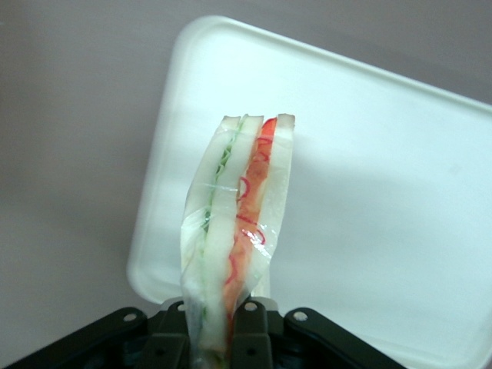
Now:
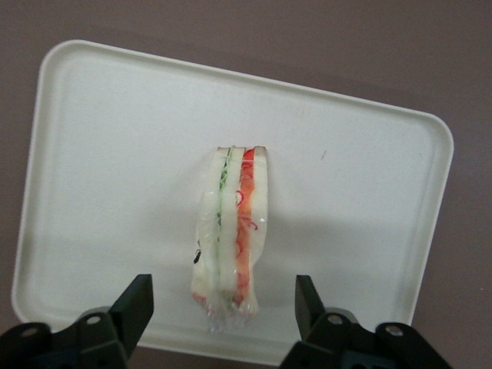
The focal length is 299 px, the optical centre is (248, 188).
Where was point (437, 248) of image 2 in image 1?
out of view
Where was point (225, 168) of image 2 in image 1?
moved
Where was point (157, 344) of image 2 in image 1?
hidden
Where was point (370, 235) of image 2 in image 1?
[477, 251]
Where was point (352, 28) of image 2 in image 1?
out of view
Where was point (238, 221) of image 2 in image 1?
moved
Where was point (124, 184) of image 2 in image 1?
hidden
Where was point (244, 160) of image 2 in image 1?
moved
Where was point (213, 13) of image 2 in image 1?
out of view
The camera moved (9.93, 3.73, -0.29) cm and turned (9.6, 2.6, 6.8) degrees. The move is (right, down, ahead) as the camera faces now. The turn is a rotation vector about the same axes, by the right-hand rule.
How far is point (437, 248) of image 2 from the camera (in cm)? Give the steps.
Match in image 1: out of view, so can't triangulate
Depth ≈ 29.4 cm
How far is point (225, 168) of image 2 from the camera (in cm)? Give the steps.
Match in image 1: it moved, so can't triangulate
Depth ≈ 23.6 cm
